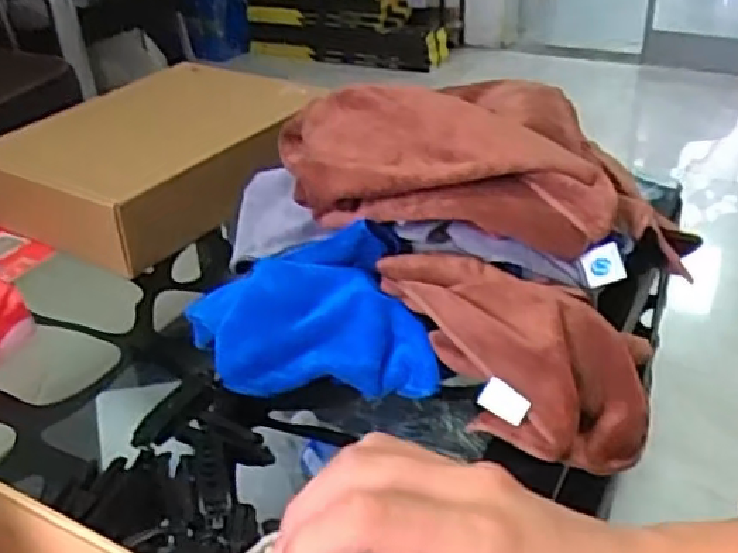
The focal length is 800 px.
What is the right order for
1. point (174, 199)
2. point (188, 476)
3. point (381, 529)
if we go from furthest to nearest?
point (174, 199)
point (188, 476)
point (381, 529)

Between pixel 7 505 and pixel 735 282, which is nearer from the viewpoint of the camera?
pixel 7 505

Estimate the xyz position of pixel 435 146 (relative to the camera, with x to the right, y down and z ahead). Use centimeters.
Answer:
(5.2, -10.2, 62.5)

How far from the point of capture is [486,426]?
58.3cm

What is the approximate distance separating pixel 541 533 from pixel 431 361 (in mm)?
347

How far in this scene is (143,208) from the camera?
88.2 cm

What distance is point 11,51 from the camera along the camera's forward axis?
2.07 meters

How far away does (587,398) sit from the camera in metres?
0.58

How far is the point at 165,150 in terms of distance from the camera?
3.476 ft

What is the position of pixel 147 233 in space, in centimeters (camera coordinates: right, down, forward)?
(-25.1, -4.9, 90.3)

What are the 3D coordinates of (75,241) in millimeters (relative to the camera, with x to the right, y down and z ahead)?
(-322, -38, 873)

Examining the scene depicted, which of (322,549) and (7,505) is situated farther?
(7,505)

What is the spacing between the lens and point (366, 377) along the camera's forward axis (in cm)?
62.4

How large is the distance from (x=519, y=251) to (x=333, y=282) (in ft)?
0.49

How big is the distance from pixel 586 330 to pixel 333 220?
0.22m

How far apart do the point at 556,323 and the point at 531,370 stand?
0.129ft

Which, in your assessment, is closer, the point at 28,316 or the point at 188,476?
the point at 188,476

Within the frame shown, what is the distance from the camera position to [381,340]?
0.63 meters

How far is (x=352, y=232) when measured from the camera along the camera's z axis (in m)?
0.63

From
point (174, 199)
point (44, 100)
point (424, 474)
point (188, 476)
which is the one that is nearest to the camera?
point (424, 474)

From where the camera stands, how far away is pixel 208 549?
505mm

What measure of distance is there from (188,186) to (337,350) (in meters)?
0.37

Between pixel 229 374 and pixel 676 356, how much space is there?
1.13 m
